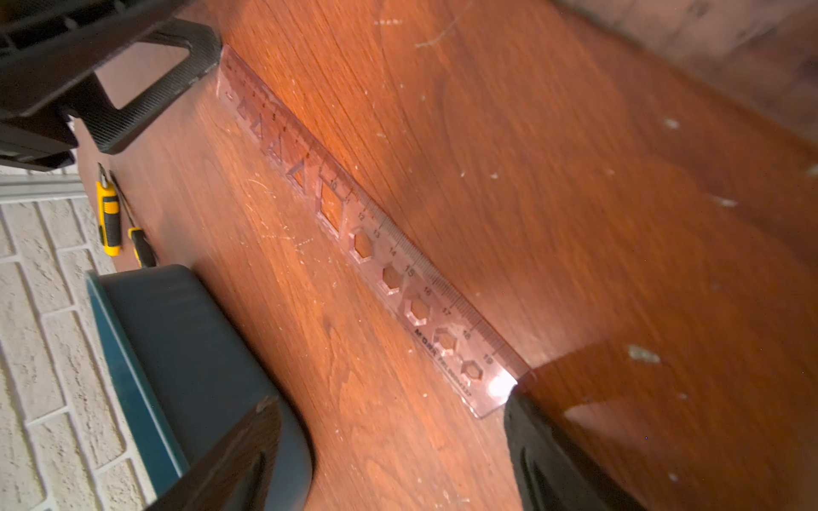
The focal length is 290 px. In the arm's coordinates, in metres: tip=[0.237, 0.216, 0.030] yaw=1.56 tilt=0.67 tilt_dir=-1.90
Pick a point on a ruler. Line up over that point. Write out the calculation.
Ruler: at (478, 364)
Where the gripper would land: (436, 378)
Gap right in the picture ≈ 0.016 m
Gap up in the picture ≈ 0.012 m
Picture right, in the arm's axes = (cos(yaw), sin(yaw)) = (cos(1.56), sin(1.56)) = (0.011, 1.000)
Picture up, in the arm's axes = (-sin(yaw), cos(yaw)) = (-1.000, 0.011)
Move = gap right · picture right + gap up · picture up = 0.016 · (0.011, 1.000) + 0.012 · (-1.000, 0.011) = (-0.012, 0.016) m
Goal = tip + move = (0.237, 0.216) + (-0.012, 0.016) = (0.225, 0.232) m
Length of the move = √((-0.012)² + 0.016²) = 0.02000 m
Lined up already (within 0.02 m)? 0.02000 ≥ 0.02, so no
